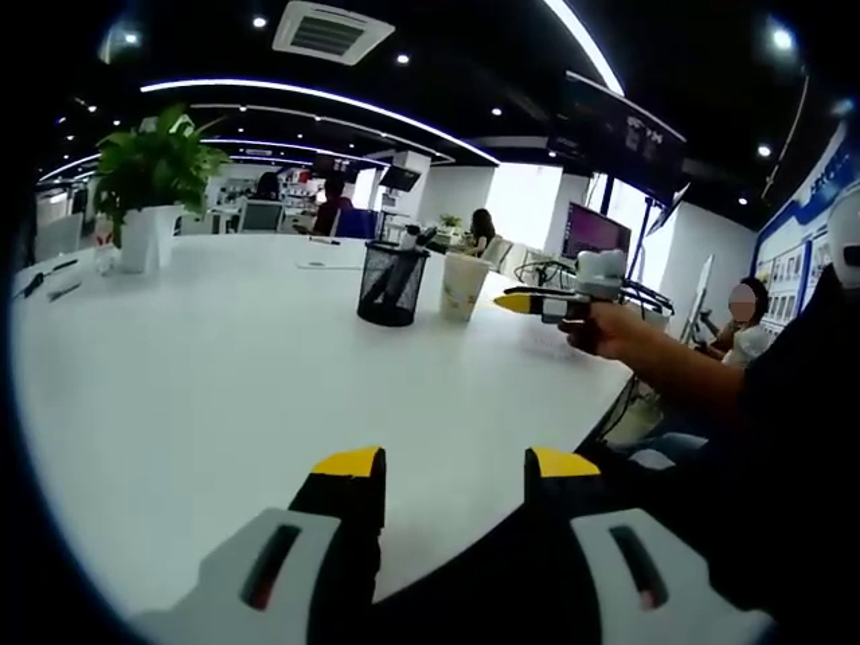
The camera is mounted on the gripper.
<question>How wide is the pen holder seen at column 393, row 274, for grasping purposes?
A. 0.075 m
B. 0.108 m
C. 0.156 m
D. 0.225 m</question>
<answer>A</answer>
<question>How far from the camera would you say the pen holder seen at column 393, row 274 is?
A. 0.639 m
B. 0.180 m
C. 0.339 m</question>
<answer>C</answer>
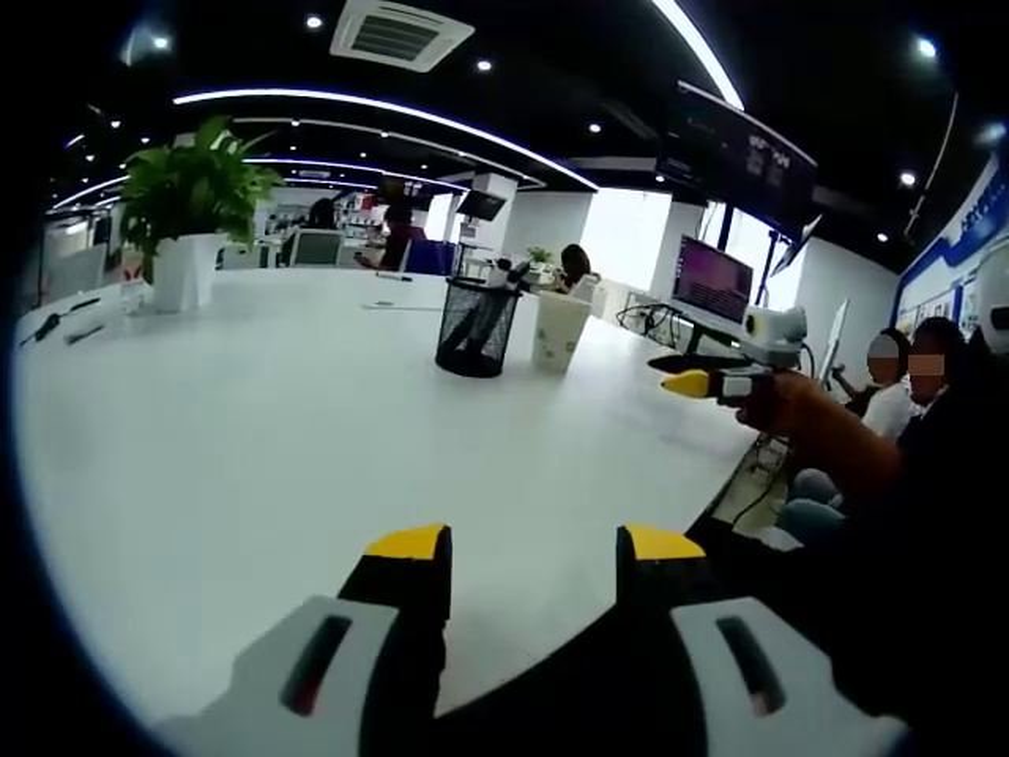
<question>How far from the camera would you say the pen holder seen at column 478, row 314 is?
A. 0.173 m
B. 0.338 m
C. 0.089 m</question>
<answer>B</answer>
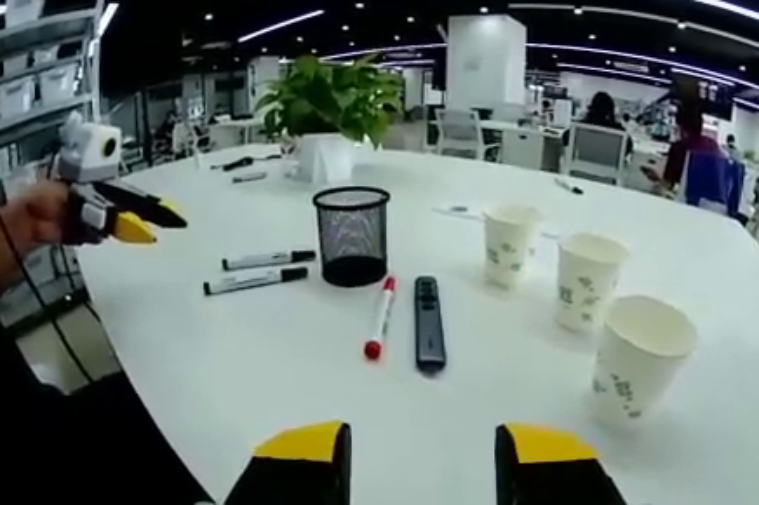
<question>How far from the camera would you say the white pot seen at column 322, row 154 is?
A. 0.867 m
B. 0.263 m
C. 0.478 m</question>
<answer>A</answer>
